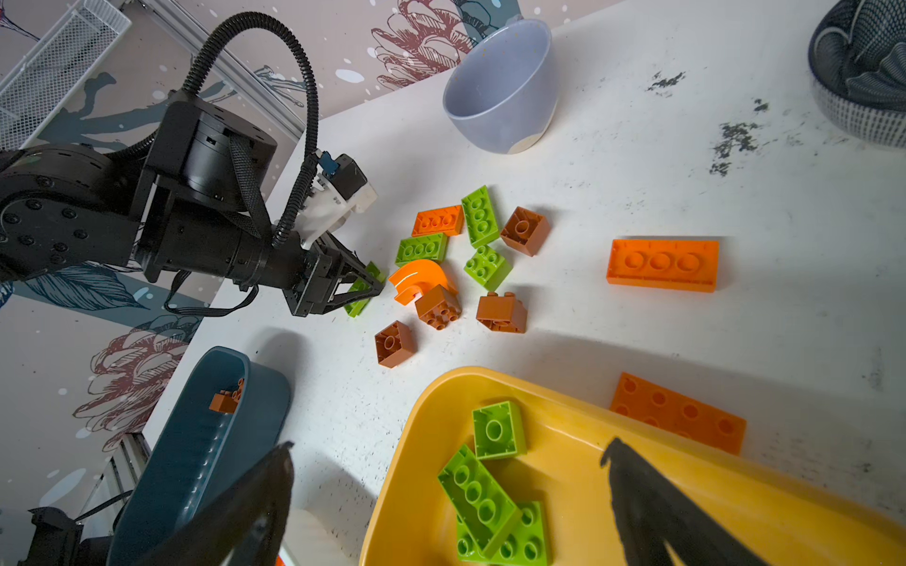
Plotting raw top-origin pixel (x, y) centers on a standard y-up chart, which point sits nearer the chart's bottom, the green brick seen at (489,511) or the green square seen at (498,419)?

the green square

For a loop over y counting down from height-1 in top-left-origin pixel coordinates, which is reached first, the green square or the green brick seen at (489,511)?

the green brick

